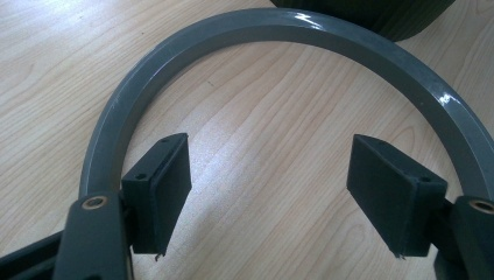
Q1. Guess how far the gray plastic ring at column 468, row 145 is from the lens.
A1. Looking through the camera, the gray plastic ring at column 468, row 145 is about 16.9 cm away.

